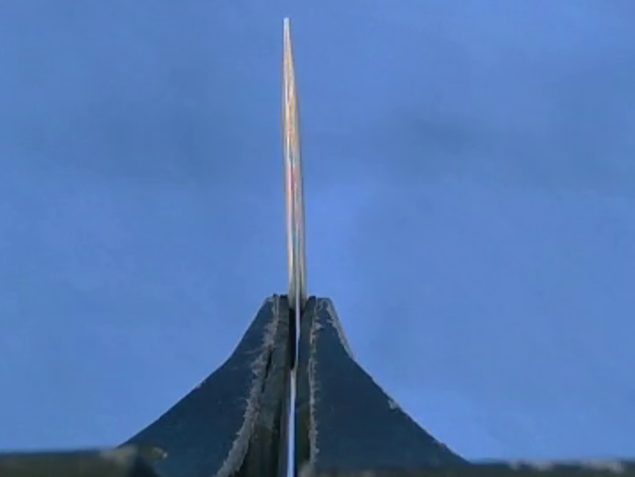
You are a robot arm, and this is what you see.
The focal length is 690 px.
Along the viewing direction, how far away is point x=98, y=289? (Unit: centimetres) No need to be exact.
23 centimetres.
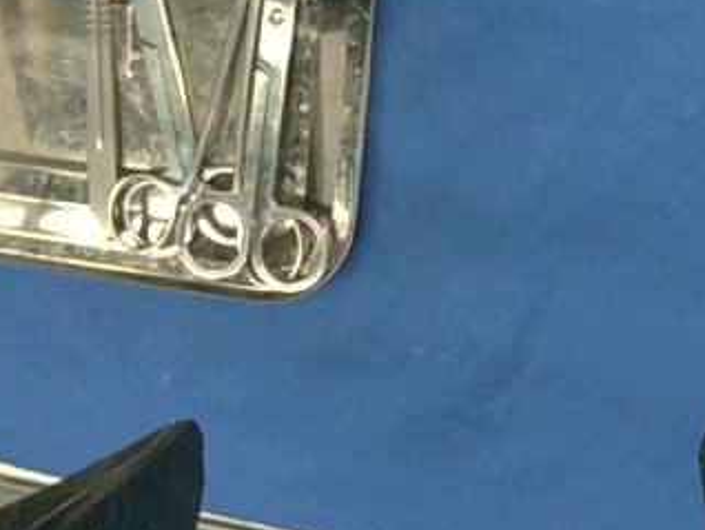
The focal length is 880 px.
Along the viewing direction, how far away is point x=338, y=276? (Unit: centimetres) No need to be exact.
31 centimetres.
